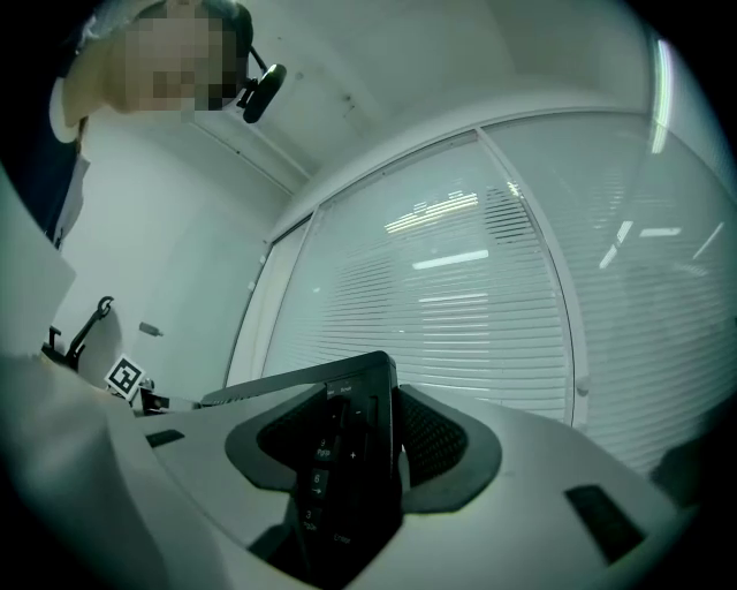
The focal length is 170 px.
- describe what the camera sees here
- A fisheye view past a gripper holding a black keyboard, with a person whose face is pixelated at the upper left and large glass panels with blinds behind.
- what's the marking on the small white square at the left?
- It has a black and white blocky fiducial-style pattern.
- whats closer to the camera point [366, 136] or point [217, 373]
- point [217, 373]
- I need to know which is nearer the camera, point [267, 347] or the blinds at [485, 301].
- The blinds at [485, 301] sits closer.
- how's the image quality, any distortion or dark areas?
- It has strong fisheye distortion, dark corners and a greenish tint.
